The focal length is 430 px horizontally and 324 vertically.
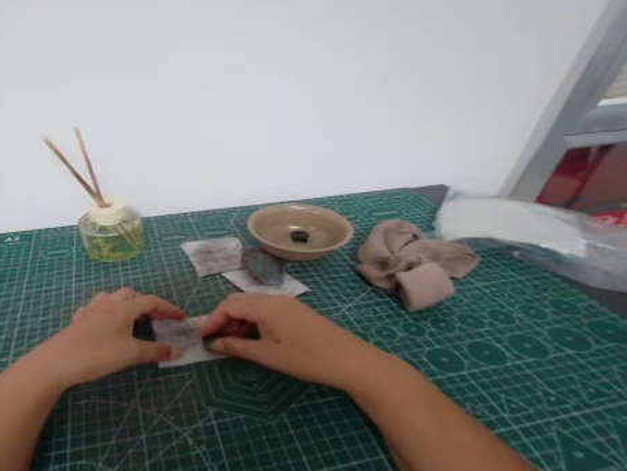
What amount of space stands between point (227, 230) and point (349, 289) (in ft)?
0.567

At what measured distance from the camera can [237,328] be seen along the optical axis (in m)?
0.369

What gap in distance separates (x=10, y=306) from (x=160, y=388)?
188mm

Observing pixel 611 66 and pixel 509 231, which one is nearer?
pixel 509 231

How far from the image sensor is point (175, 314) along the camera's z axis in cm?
37.9

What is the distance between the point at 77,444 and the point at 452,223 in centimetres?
48.1

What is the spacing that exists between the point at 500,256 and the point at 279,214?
0.247 metres

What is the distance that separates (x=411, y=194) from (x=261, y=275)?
12.61 inches

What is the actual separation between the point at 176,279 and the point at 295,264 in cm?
13.1

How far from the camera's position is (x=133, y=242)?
458 mm

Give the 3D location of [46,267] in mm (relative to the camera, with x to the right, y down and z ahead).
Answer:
(-290, 50, 418)

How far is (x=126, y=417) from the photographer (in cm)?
29.8

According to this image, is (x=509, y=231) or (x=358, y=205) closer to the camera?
(x=509, y=231)

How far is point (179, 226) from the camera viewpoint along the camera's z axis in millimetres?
526

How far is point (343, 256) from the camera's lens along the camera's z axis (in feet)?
1.664

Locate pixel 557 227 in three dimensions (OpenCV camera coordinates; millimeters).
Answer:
(244, -14, 538)

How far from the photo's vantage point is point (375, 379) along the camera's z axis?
30.6cm

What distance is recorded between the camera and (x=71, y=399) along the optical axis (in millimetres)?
300

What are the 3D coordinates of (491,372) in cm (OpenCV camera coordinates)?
(12.9, 13.9, 39.5)

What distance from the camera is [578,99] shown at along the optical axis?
0.665 metres
